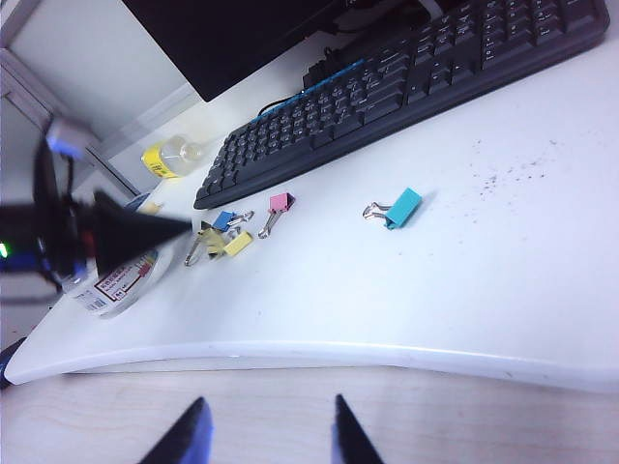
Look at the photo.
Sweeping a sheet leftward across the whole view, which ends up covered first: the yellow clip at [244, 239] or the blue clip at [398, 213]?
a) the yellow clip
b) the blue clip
b
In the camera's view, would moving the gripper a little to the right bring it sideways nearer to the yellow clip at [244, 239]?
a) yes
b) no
b
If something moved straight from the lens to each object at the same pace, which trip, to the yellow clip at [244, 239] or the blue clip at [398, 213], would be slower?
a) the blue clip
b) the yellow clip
b
